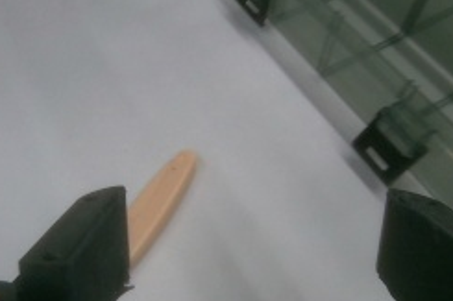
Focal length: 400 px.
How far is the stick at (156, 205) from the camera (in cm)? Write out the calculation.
Real size ≈ 1.8 cm
Edges: (138, 192), (170, 215)
Size in pixels = √((170 - 138)² + (215 - 192)²) = 39 px
Distance from the camera = focal length · real size / size in pixels = 400 · 1.8 / 39 = 18.5 cm
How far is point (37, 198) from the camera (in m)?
0.186
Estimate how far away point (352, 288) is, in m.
0.168
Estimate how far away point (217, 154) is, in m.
0.198
